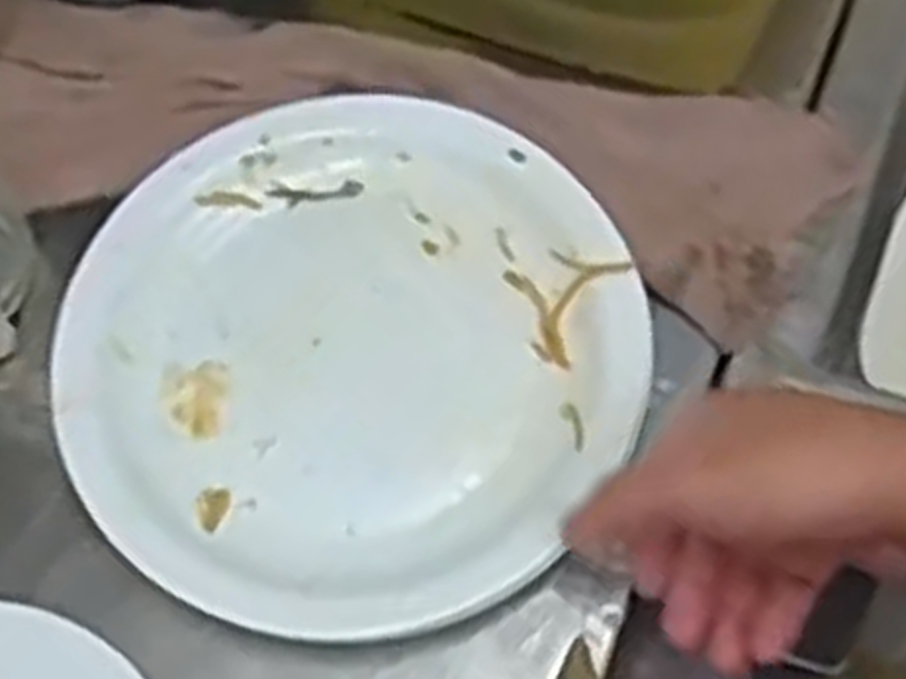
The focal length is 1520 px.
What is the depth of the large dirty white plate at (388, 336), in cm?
61.1
